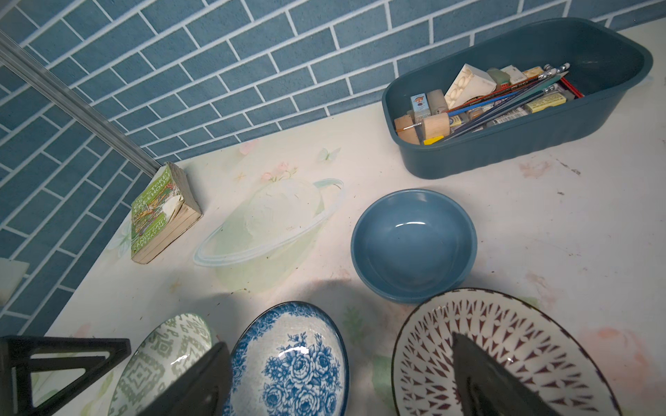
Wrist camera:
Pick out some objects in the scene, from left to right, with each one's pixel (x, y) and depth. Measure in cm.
green patterned bowl: [172, 348]; 28.3 cm
Saturn shaped planet print: [267, 236]; 36.1 cm
blue floral bowl: [292, 359]; 23.3 cm
blue bowl: [409, 246]; 26.4 cm
wooden block: [410, 135]; 32.5 cm
wooden block: [438, 125]; 30.3 cm
white eraser: [516, 76]; 31.1 cm
brown patterned white bowl: [527, 342]; 16.3 cm
teal plastic bin: [605, 63]; 26.3 cm

